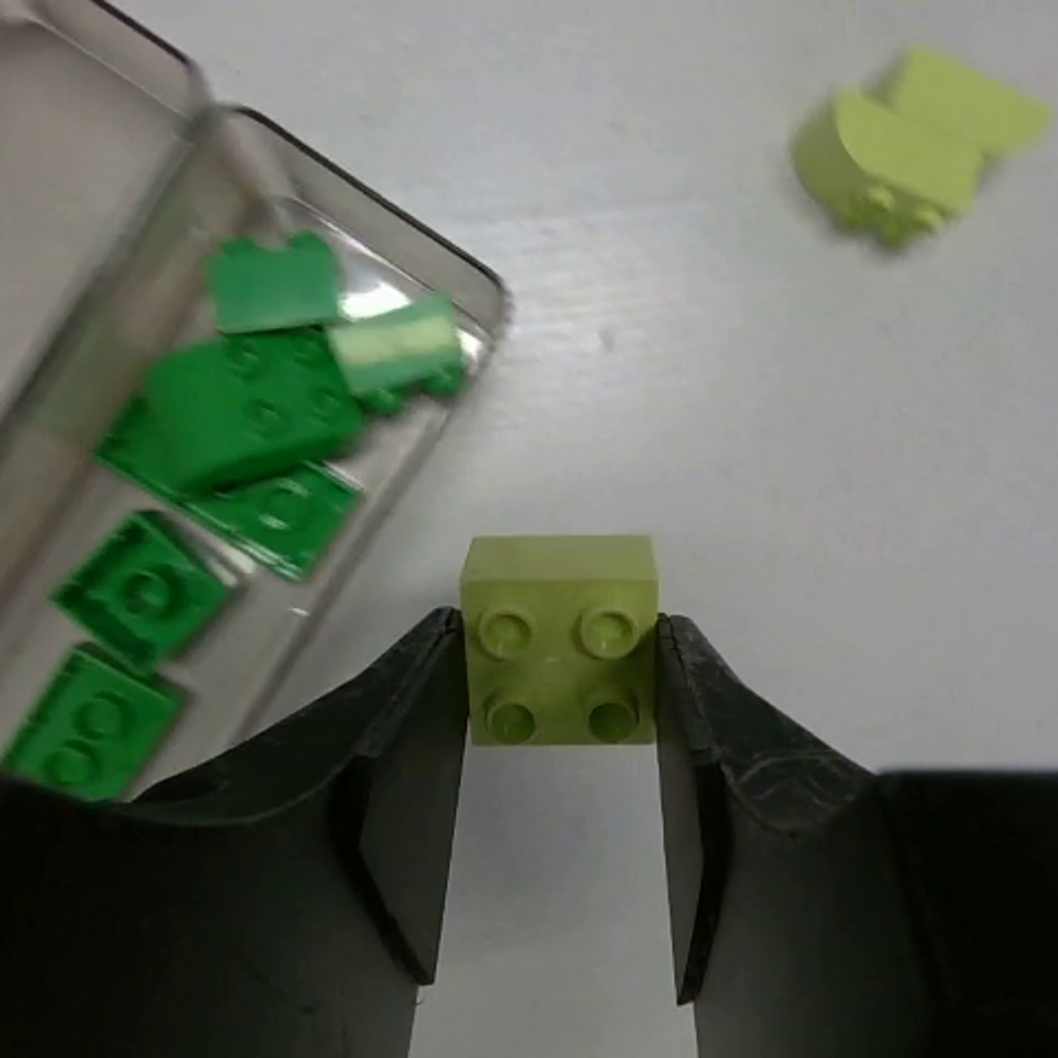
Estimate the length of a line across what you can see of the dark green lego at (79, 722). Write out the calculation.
Real span ≈ 3.3 cm
Edge pixels: (40, 698), (146, 762)
Span in pixels = sqrt((146 - 40)^2 + (762 - 698)^2) = 124 px
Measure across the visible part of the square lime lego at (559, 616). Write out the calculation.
Real span ≈ 3.5 cm
Edge pixels: (559, 536), (559, 743)
Span in pixels = 743 - 536 = 207 px
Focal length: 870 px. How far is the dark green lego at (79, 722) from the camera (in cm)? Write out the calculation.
Distance from the camera = focal length * real span / span in pixels = 870 * 3.3 / 124 = 23.2 cm
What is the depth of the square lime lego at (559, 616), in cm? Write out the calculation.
Distance from the camera = focal length * real span / span in pixels = 870 * 3.5 / 207 = 14.7 cm
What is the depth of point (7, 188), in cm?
23.3
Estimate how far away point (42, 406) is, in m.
0.195
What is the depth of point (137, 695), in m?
0.240
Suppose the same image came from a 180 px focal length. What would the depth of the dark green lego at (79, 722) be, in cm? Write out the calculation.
Distance from the camera = focal length * real span / span in pixels = 180 * 3.3 / 124 = 4.8 cm
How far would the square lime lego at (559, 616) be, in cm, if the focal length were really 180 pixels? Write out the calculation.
Distance from the camera = focal length * real span / span in pixels = 180 * 3.5 / 207 = 3.0 cm
